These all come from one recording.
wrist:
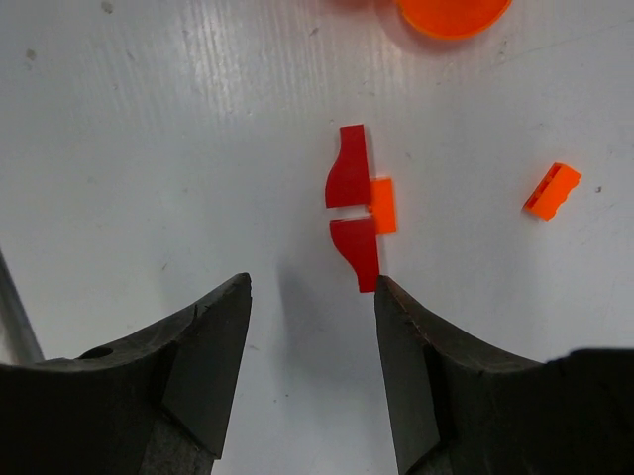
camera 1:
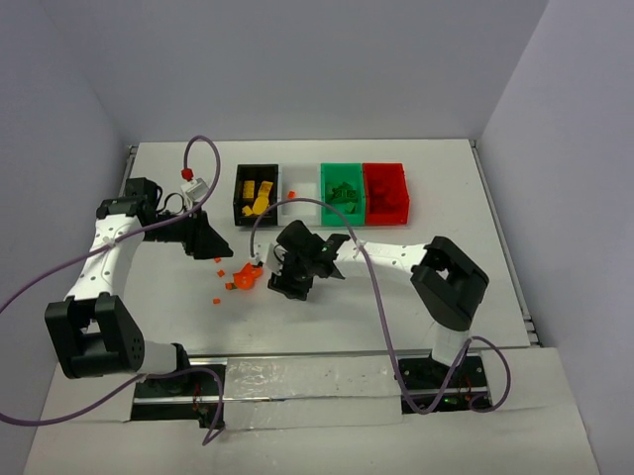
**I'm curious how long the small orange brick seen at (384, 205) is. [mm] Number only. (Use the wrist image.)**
24

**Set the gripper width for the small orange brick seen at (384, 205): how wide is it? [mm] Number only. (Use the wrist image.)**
11

